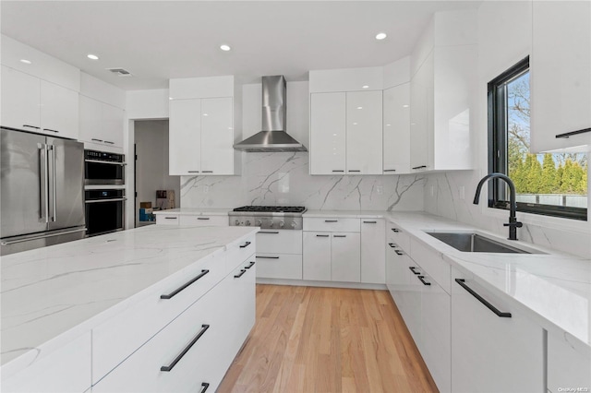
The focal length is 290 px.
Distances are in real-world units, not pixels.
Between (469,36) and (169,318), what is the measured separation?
2856 mm

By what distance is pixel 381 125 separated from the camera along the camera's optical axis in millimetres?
3369

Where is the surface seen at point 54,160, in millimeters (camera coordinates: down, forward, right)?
(-375, 3037, -2539)

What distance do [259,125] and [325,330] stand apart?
274cm

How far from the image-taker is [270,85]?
3682 millimetres

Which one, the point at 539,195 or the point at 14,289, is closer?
the point at 14,289

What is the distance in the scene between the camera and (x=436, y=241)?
1.72 metres

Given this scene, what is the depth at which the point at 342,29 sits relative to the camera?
8.41 ft

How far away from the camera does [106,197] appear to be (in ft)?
12.4

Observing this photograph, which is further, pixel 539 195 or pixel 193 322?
pixel 539 195

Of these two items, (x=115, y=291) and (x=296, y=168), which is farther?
(x=296, y=168)

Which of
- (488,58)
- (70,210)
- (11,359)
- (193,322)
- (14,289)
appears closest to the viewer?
(11,359)

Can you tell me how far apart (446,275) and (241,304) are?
1.24 metres

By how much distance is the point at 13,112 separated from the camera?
2713 millimetres

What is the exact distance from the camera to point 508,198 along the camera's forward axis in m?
2.09

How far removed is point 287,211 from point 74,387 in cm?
274

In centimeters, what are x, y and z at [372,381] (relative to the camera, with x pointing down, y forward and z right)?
(112, 174, 47)

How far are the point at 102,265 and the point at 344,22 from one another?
251cm

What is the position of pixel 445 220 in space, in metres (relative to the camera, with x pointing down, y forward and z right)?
(0.22, 2.73, 1.43)

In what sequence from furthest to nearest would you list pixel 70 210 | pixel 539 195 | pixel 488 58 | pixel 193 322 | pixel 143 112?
pixel 143 112 > pixel 70 210 > pixel 488 58 > pixel 539 195 > pixel 193 322

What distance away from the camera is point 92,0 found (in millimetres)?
2170

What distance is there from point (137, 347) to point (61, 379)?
0.90 ft

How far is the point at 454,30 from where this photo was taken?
2.34 metres
